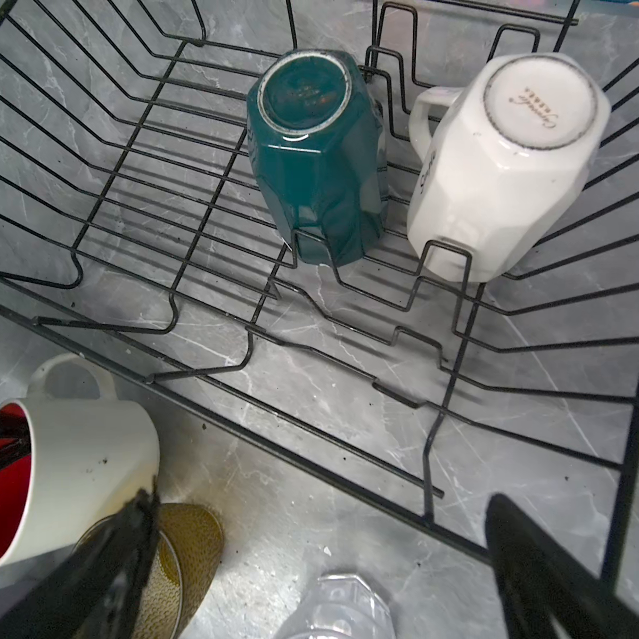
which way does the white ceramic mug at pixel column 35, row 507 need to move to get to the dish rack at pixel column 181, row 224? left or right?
Right.
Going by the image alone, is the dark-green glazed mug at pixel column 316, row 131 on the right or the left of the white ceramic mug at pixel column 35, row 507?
Right.
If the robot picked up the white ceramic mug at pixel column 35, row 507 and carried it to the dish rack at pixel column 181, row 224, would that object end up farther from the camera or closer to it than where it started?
Farther.
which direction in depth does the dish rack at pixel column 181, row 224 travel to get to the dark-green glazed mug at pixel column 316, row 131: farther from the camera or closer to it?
Closer.
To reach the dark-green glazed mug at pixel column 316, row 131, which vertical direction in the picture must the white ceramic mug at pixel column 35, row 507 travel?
Up.
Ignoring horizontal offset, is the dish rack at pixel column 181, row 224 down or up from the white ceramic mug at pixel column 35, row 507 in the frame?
Up.
